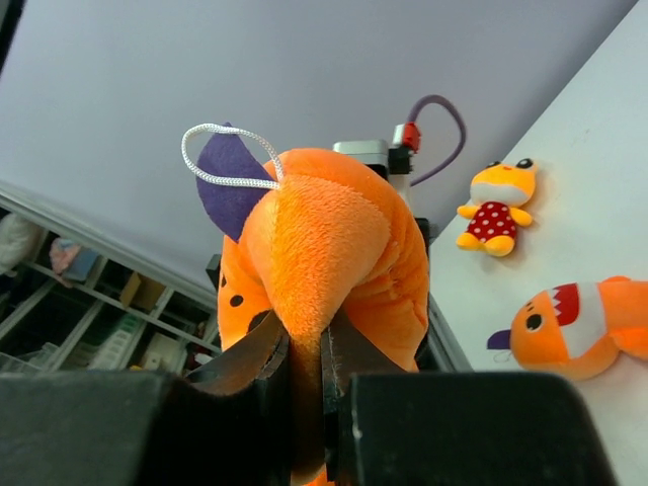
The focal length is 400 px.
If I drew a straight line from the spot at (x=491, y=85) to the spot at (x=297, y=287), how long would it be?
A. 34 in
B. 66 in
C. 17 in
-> A. 34 in
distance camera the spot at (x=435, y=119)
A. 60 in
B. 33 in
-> B. 33 in
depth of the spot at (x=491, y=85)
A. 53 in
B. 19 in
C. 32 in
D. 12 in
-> C. 32 in
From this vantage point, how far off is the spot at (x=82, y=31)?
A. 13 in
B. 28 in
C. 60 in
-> B. 28 in
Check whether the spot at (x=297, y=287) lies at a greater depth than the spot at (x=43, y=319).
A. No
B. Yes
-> A. No
